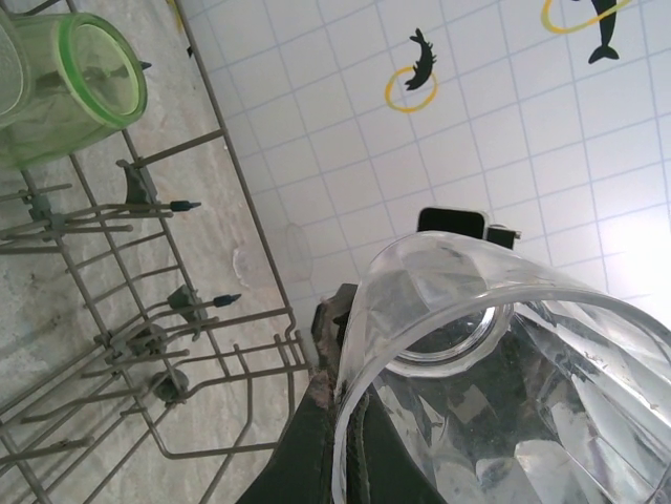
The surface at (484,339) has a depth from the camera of 14.9 cm.
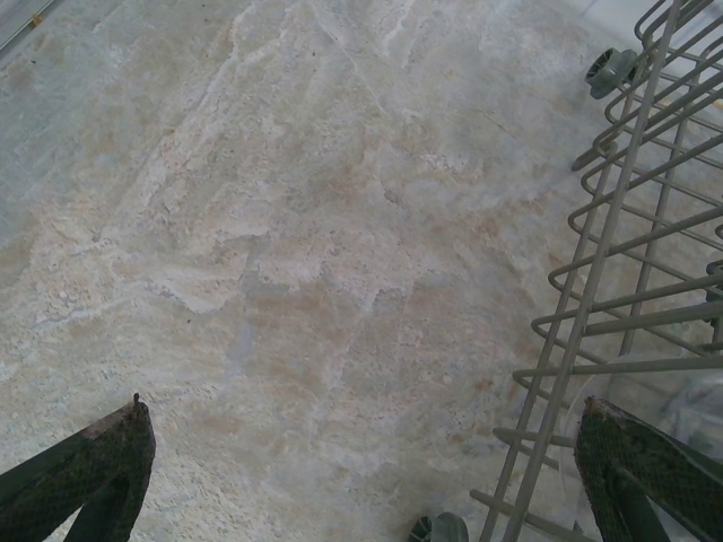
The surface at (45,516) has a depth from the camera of 6.4 cm.
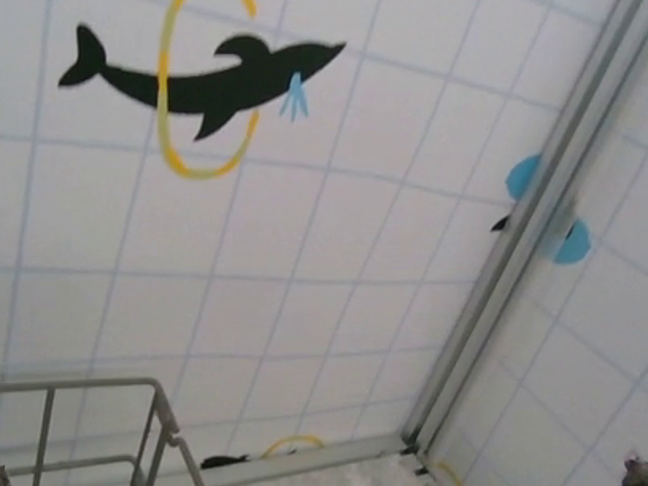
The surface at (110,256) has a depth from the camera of 41.4 cm.
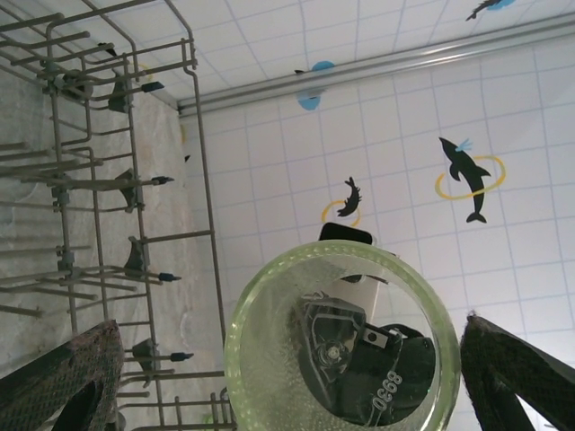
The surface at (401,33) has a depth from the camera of 62.7 cm.
